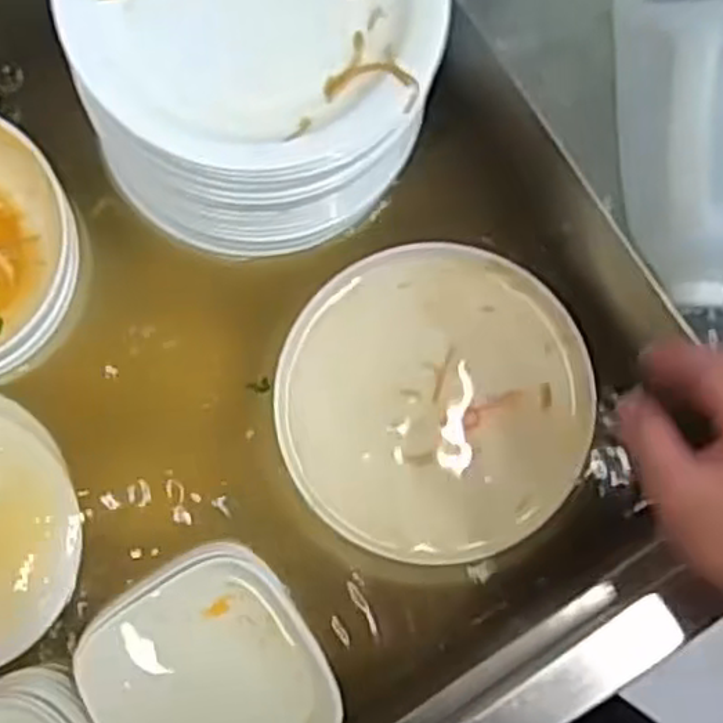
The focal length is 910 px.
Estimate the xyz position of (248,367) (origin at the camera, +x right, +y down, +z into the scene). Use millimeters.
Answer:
(-89, 7, 696)

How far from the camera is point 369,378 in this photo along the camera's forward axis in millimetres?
681

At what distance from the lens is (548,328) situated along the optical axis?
690 millimetres

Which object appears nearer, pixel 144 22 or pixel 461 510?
pixel 144 22

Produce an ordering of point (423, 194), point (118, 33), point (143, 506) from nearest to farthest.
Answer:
1. point (118, 33)
2. point (143, 506)
3. point (423, 194)

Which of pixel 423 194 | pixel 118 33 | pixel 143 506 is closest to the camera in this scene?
pixel 118 33

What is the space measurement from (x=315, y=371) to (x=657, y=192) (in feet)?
0.837

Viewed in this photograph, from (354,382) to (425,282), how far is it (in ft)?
0.314

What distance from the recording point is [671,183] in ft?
2.007

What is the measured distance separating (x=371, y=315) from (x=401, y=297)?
0.100 ft

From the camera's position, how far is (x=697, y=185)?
0.608m

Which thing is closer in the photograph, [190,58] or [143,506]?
[190,58]

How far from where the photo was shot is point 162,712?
0.574m

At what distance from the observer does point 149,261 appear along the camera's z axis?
27.27 inches

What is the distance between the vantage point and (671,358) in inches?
20.48

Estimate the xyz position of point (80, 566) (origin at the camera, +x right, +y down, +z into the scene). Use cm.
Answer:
(-20.3, 14.8, 62.6)

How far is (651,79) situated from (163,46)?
30.3cm

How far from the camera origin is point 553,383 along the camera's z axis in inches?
27.57

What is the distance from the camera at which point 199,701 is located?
0.581m

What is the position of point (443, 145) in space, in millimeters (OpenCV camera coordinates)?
(59, -162, 731)

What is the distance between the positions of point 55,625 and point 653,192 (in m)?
0.503

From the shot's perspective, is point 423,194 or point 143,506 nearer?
point 143,506

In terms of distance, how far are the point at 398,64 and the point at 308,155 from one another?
0.242 ft
